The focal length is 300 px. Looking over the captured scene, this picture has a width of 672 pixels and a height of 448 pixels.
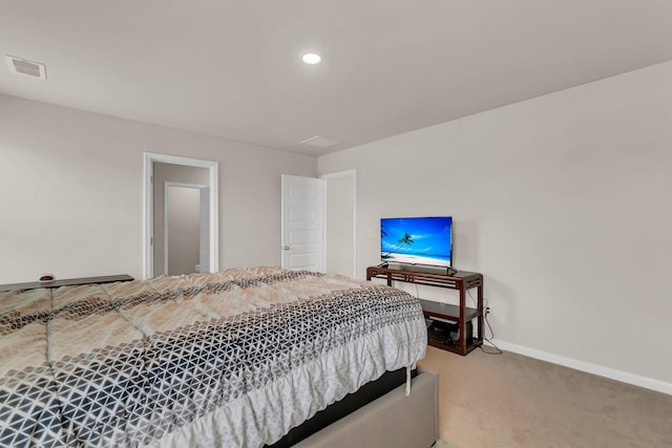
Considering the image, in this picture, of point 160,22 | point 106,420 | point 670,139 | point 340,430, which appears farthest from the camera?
point 670,139

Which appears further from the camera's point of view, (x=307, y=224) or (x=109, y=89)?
(x=307, y=224)

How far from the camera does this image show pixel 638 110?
254cm

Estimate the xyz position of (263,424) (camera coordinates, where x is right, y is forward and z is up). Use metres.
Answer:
(-0.26, 1.09, -0.72)

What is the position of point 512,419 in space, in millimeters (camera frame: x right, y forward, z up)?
(1202, 2070, -1327)

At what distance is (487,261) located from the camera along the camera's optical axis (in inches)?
134

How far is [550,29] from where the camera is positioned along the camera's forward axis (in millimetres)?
2002

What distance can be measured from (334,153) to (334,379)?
14.5 feet

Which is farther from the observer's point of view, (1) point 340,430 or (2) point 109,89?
(2) point 109,89

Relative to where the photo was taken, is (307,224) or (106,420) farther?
(307,224)

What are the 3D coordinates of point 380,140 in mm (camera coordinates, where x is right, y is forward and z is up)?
(664, 4531, 1249)

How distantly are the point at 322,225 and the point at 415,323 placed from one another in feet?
12.6

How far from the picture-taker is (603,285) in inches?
106

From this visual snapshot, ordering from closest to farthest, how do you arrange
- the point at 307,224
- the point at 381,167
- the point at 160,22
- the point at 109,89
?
the point at 160,22 < the point at 109,89 < the point at 381,167 < the point at 307,224

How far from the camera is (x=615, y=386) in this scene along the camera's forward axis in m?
2.48

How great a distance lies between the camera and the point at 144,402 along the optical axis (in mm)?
902

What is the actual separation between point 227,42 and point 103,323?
1903 mm

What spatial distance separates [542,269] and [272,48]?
10.3 ft

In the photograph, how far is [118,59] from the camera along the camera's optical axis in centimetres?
233

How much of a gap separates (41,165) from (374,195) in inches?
154

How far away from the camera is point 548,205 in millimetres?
2986

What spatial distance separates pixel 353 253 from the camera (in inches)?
201

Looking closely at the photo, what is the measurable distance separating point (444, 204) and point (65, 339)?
3.62m
